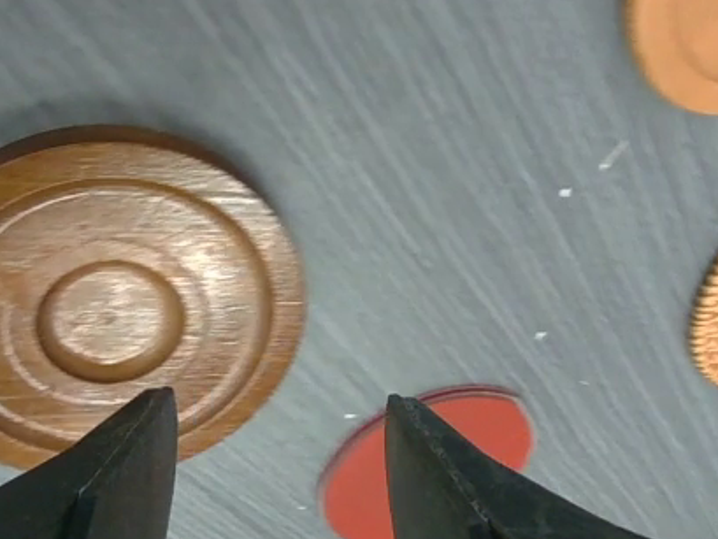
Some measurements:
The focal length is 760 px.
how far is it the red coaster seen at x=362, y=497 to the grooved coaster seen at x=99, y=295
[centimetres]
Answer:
From the red coaster seen at x=362, y=497 to the grooved coaster seen at x=99, y=295 it is 13.7 cm.
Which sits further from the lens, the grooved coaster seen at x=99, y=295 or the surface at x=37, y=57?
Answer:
Of the surface at x=37, y=57 and the grooved coaster seen at x=99, y=295, the one farther from the camera is the grooved coaster seen at x=99, y=295.
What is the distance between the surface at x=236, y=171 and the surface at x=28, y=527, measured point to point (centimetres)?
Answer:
The segment joining the surface at x=236, y=171 and the surface at x=28, y=527 has a length of 13.3 cm.
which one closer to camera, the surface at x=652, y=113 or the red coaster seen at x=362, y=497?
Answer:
Checking the surface at x=652, y=113 against the red coaster seen at x=362, y=497, the one with less depth is the surface at x=652, y=113.
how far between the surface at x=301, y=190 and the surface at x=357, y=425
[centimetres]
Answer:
The distance of the surface at x=301, y=190 from the surface at x=357, y=425 is about 9.6 cm.
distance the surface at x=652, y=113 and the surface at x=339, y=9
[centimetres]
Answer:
The actual distance between the surface at x=652, y=113 and the surface at x=339, y=9 is close to 10.7 cm.
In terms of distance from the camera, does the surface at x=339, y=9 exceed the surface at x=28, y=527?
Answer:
yes
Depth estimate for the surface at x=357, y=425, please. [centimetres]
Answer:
The camera's distance to the surface at x=357, y=425 comes out to 26.7 cm.
